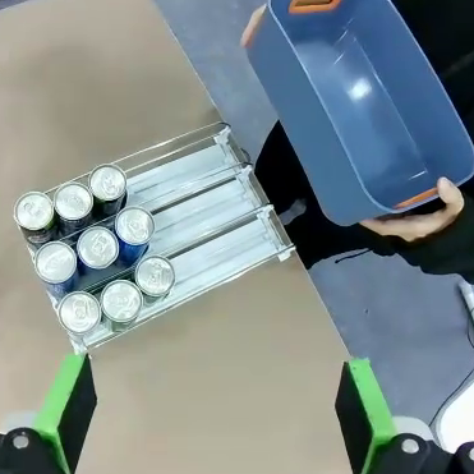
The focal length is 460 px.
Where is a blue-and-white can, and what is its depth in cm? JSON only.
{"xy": [136, 221], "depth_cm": 57.6}
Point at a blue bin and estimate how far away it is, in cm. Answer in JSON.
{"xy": [371, 122], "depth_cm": 56.0}
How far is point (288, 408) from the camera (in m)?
0.700
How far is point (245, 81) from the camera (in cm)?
189.5
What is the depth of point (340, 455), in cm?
69.8
